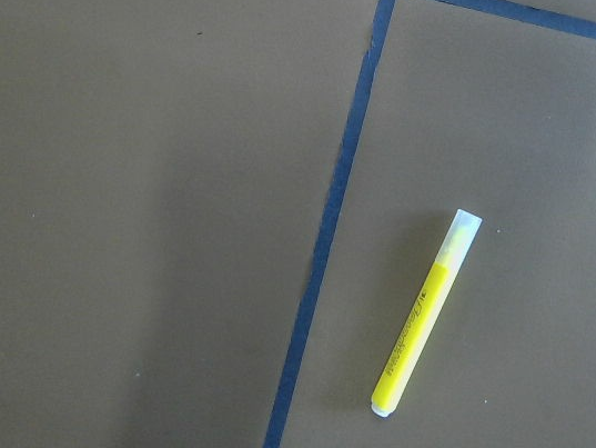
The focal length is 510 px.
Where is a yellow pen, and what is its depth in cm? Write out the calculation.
Position in the image: (413, 337)
Opposite edges: (378, 413), (470, 213)
Span in the image = √((470 - 378)² + (413 - 213)²) = 220 px
Real span ≈ 13.4 cm
Depth = focal length · real span / span in the image = 510 · 13.4 / 220 = 31.1 cm
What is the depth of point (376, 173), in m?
0.320
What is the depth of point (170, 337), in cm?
32.4
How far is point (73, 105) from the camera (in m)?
0.326
